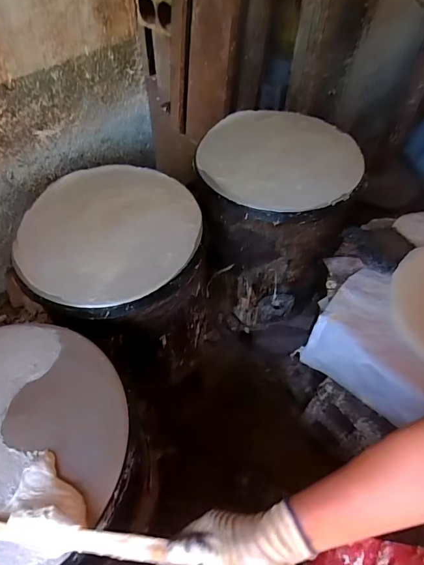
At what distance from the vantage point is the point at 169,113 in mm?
2375

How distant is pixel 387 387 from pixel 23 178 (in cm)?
95.8

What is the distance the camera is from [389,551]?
1.497 ft

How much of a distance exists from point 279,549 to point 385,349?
572 millimetres

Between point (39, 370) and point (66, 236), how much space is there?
28.2 cm

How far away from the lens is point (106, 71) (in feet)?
2.829

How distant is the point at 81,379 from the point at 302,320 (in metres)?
0.886

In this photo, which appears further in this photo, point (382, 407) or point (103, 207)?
point (382, 407)

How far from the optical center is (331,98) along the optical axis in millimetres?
1657

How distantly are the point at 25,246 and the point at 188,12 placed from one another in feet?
4.699

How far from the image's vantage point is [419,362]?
2.696 feet

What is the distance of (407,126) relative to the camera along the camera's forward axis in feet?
5.210

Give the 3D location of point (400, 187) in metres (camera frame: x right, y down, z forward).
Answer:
(0.815, -0.410, 1.722)

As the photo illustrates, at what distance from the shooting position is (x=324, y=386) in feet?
3.432

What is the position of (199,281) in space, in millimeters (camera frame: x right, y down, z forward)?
(-28, -2, 797)

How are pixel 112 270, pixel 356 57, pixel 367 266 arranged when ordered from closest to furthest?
pixel 112 270
pixel 367 266
pixel 356 57

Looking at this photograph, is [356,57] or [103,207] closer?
[103,207]

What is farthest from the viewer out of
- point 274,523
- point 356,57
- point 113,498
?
point 356,57

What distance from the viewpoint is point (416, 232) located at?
1.047 meters

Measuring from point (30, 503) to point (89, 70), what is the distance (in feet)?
2.758

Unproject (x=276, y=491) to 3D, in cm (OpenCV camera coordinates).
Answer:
(19.4, 63.7, 115.3)

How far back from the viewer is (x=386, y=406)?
864mm

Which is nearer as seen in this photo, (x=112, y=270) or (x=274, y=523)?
(x=274, y=523)
